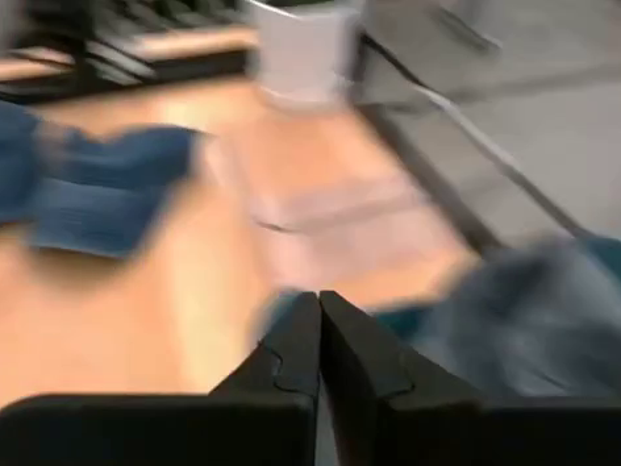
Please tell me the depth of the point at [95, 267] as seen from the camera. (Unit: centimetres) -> Maybe 39.7 centimetres.
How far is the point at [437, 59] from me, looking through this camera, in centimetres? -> 274.6 centimetres or so.
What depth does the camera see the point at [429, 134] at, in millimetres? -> I'd estimate 2166 millimetres.
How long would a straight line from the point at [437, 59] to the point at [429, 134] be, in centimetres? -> roughly 86.0 centimetres
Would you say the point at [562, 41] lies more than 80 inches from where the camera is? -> yes
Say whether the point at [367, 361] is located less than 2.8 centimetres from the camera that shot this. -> no
